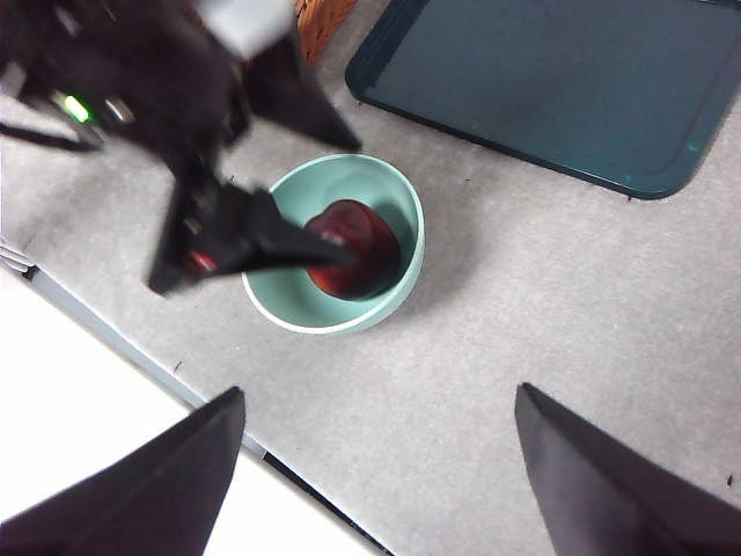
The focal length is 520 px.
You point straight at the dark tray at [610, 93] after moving 15 cm to the right and 6 cm up.
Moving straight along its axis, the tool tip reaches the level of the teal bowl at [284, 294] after 20 cm.
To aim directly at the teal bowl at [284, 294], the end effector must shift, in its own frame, down.
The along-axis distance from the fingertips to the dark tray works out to 27 cm.
